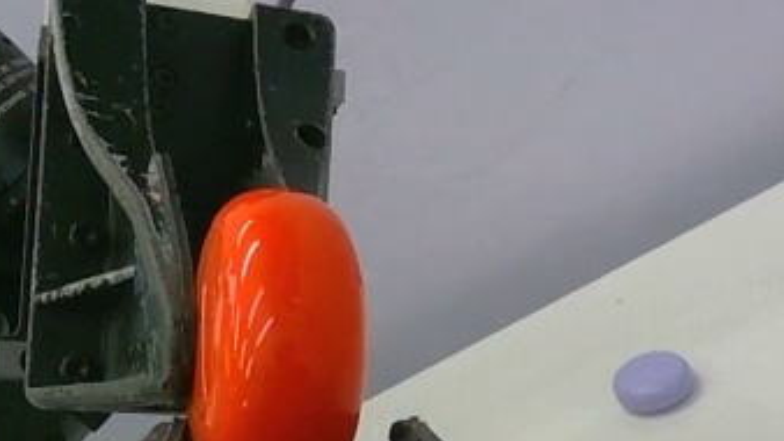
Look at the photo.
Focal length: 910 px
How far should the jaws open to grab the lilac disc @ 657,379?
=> ~4.8 cm
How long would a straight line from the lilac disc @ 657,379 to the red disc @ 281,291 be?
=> ~50.6 cm
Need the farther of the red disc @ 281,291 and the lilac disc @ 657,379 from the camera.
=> the lilac disc
